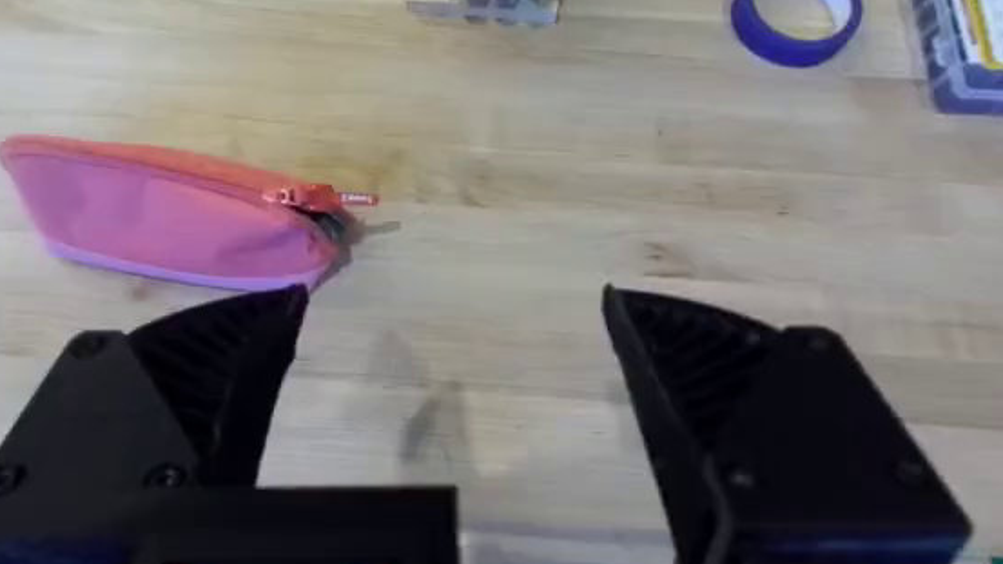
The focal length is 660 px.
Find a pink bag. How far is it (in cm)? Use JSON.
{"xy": [160, 213], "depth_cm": 43.3}
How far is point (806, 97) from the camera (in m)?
0.53
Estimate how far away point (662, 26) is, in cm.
55.7
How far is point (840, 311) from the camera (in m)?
0.47
